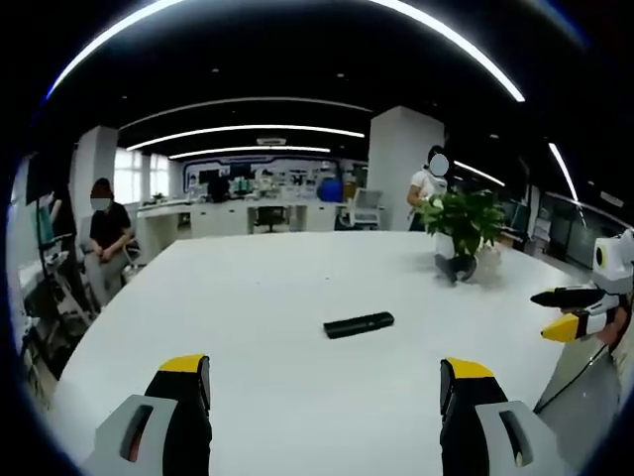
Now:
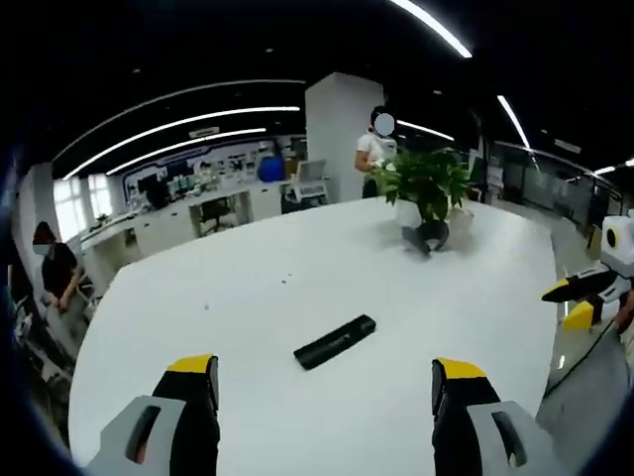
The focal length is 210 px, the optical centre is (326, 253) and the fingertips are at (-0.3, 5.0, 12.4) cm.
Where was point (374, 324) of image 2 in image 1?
[393, 320]
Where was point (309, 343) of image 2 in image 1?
[338, 321]
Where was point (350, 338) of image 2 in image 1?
[371, 325]
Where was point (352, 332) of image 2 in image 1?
[374, 322]
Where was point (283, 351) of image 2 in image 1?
[313, 323]
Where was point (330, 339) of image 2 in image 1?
[354, 322]
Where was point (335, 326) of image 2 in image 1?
[361, 316]
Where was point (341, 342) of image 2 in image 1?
[363, 326]
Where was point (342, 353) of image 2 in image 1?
[362, 334]
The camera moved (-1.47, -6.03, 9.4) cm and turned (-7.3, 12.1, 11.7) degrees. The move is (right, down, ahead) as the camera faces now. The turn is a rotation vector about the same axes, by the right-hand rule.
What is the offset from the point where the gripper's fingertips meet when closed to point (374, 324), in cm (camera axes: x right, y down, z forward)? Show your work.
In image 1: (393, 320)
Lens distortion: small
With the camera's turn undone = (393, 320) rotated by (7.3, -12.1, -11.7) degrees = (354, 280)
Shift in y = 280 - 324 = -44 px
Pixels from centre = 280 - 253 = 27 px
Depth = (focal length · move down - pixels from centre · move ahead) / shift = (210 · (-6.03) - 27 · 9.4) / (-44) = (-1266.3 - 253.8) / (-44) = -1520.1 / (-44) = 34.5 cm
Right of the camera ≈ 8.4 cm
Down from the camera ≈ 12.4 cm
From the fingertips = (right, down, depth) - fingertips = (8.4, 12.4, 34.5) - (-0.3, 5.0, 12.4) = (8.7, 7.4, 22.1) cm
Between the fingers? no
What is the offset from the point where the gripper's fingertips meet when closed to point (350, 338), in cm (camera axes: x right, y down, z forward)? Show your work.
In image 1: (371, 325)
Lens distortion: small
With the camera's turn undone = (371, 325) rotated by (7.3, -12.1, -11.7) degrees = (336, 289)
Shift in y = 289 - 338 = -49 px
Pixels from centre = 289 - 253 = 36 px
Depth = (focal length · move down - pixels from centre · move ahead) / shift = (210 · (-6.03) - 36 · 9.4) / (-49) = (-1266.3 - 338.4) / (-49) = -1604.7 / (-49) = 32.7 cm
Right of the camera ≈ 3.9 cm
Down from the camera ≈ 14.1 cm
From the fingertips = (right, down, depth) - fingertips = (3.9, 14.1, 32.7) - (-0.3, 5.0, 12.4) = (4.2, 9.1, 20.3) cm
Between the fingers? no
